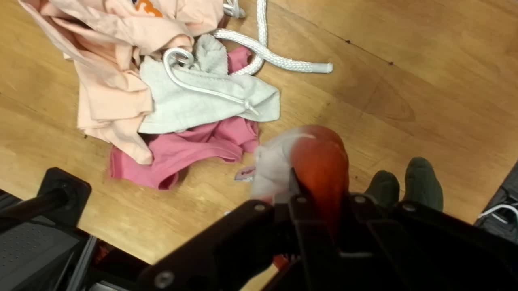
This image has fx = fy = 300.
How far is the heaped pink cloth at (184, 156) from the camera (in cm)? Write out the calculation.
True span: about 22.8 cm
Edge pixels: (111, 174), (257, 139)
Apparent span = sqrt((257 - 111)^2 + (174 - 139)^2) = 150 px
Depth = focal length * true span / apparent span = 300 * 22.8 / 150 = 45.6 cm
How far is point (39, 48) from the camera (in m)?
0.457
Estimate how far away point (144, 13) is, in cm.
36.1
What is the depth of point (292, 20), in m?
0.422
